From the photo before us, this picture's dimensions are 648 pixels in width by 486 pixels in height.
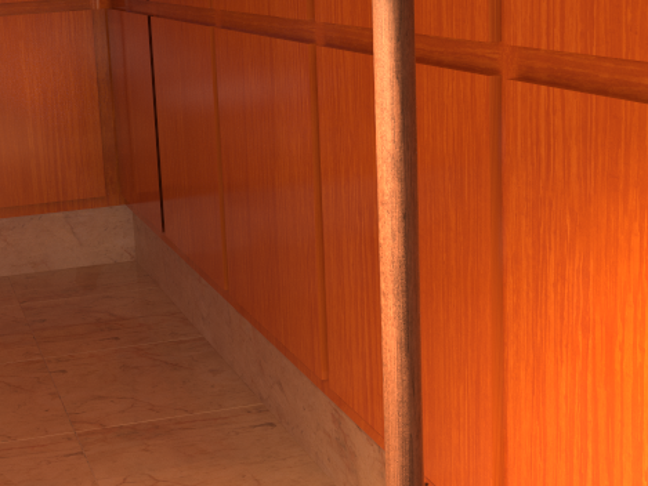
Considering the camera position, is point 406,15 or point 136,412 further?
point 136,412

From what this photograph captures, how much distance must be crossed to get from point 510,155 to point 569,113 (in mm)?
178

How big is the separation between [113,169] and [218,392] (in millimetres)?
1660

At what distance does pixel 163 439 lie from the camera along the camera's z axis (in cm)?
320

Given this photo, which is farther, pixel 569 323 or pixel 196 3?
pixel 196 3

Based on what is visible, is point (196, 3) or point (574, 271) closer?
point (574, 271)

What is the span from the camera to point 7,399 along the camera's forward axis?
351 centimetres

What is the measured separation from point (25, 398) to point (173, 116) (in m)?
1.00

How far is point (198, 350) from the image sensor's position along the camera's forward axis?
12.8 feet

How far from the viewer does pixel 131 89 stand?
4448 millimetres

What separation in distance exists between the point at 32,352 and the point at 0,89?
125 centimetres

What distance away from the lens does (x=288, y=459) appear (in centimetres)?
307

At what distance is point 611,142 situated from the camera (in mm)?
1583

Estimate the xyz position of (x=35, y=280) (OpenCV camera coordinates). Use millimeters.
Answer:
(-1146, 152, 4780)

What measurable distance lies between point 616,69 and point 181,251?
2628 millimetres

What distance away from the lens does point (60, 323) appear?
166 inches

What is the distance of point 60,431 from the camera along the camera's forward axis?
10.7 feet

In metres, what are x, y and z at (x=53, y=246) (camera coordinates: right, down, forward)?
(-1.10, 0.02, 4.92)

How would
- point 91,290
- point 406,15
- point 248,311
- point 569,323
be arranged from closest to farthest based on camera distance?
point 406,15
point 569,323
point 248,311
point 91,290

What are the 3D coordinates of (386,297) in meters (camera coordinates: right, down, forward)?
(0.05, 0.04, 0.93)

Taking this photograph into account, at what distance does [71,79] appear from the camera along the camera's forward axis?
4752 millimetres

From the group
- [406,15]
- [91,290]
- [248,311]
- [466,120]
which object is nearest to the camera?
[406,15]

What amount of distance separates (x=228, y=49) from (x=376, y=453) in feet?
3.75
